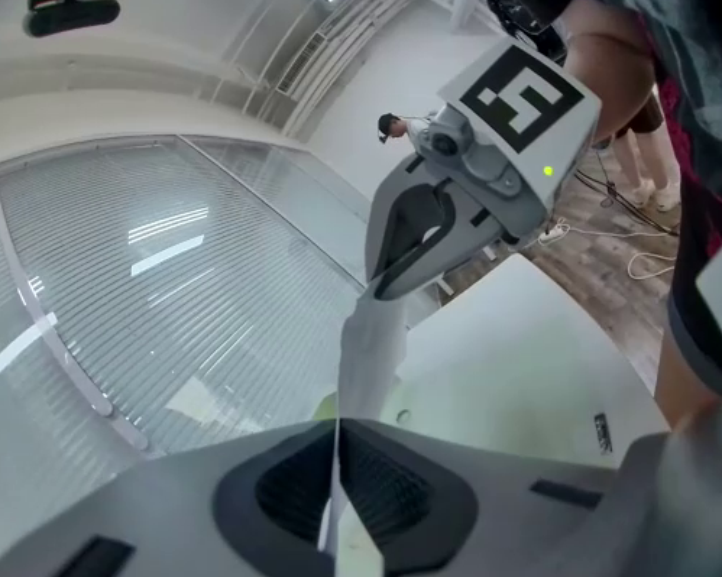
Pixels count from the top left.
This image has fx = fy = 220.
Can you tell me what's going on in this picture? A wide-angle view from a gripper shows its jaws and another gripper holding a thin, pale sheet-like item near a white table, with people in the background.
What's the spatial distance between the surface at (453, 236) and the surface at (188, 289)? 24.6 inches
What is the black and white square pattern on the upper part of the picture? A fiducial marker
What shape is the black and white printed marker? It is square.
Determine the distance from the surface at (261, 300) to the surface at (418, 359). 19.9 inches
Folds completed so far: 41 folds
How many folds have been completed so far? 41 folds have been completed so far.
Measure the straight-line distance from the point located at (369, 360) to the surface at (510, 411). 6.6 inches
